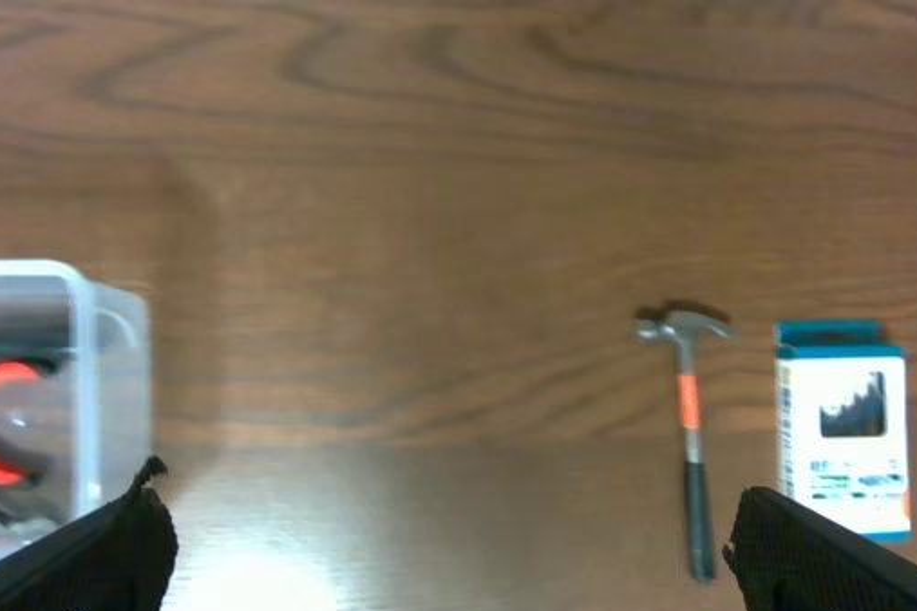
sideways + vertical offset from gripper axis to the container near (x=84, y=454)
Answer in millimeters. 180 millimeters to the left, then 108 millimeters down
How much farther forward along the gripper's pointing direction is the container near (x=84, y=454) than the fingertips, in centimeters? 16.2 centimeters
